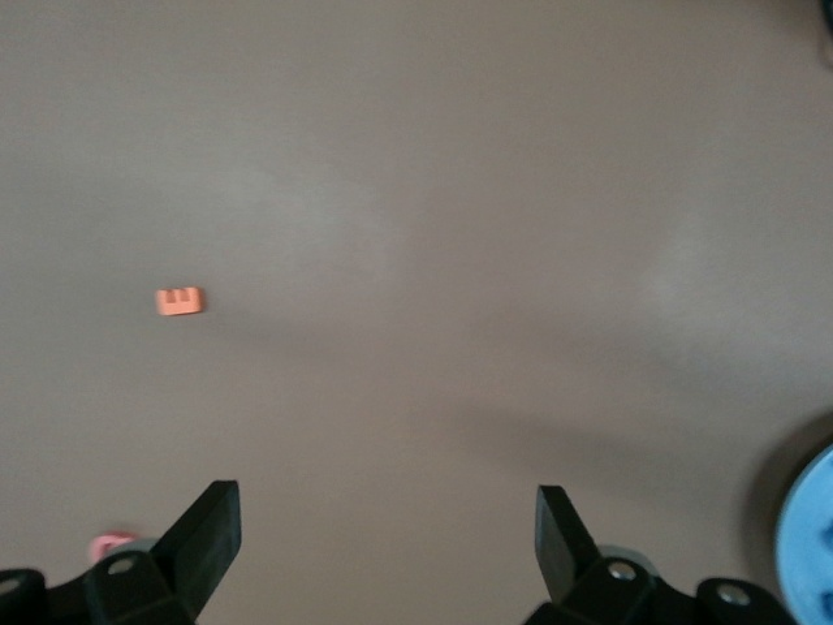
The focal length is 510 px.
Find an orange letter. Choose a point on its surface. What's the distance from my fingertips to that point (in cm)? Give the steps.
Where the fingertips would meet: pixel (389, 508), depth ≈ 16.4 cm
Orange letter: pixel (180, 300), depth ≈ 39.7 cm
Forward = object depth − fingertip depth = 39.7 − 16.4 = 23.3 cm
Right of the fingertips ≈ -18.0 cm
Down from the fingertips ≈ -7.6 cm
Straight-line distance = √(forward² + right² + down²) = √(23.3² + (-18.0)² + (-7.6)²) = 30.4 cm
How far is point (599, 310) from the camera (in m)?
0.375
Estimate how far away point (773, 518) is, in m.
0.377
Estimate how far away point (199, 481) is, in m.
0.414
